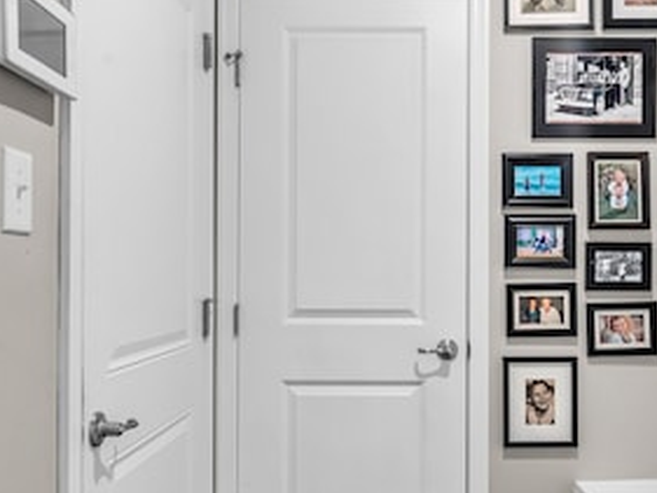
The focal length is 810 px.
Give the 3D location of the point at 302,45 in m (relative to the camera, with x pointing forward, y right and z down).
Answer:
(2.54, -0.07, -0.62)

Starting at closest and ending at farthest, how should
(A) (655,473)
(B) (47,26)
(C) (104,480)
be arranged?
(B) (47,26) → (C) (104,480) → (A) (655,473)

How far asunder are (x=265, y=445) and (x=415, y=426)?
47 cm

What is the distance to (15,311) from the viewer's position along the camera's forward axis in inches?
49.8

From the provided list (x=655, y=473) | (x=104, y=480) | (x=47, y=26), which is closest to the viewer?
(x=47, y=26)

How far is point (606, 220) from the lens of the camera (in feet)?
8.01

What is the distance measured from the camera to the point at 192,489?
2.25 m

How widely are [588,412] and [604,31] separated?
119cm

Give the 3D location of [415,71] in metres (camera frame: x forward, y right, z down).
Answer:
(2.51, 0.27, -0.54)

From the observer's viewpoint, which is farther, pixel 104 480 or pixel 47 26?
pixel 104 480

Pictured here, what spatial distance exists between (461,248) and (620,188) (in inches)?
20.8

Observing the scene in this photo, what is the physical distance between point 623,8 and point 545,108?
1.30 feet

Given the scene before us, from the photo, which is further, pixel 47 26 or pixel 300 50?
pixel 300 50

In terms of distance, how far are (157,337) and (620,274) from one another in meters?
1.41

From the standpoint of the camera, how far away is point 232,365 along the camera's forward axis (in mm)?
2507

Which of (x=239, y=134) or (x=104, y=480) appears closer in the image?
(x=104, y=480)

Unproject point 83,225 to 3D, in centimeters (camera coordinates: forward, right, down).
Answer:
(148, -43, -3)

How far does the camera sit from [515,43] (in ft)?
8.24

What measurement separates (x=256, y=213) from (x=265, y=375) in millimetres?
501

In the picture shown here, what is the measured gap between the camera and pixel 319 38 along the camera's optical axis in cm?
253

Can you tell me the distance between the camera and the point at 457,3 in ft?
8.24

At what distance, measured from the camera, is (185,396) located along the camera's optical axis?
2182mm

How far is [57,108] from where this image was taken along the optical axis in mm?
1419
